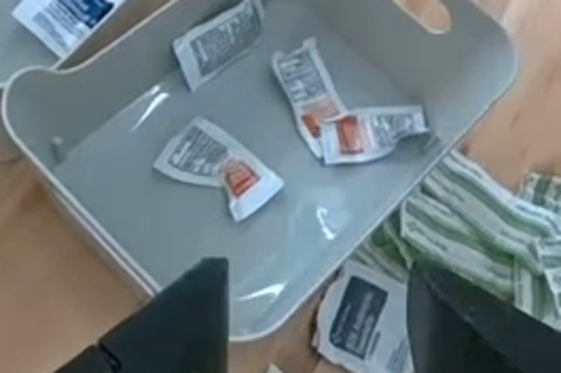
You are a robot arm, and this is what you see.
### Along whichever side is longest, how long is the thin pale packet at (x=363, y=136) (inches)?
I'd guess 2.3 inches.

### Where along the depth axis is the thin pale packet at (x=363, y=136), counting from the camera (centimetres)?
Roughly 35.9 centimetres.

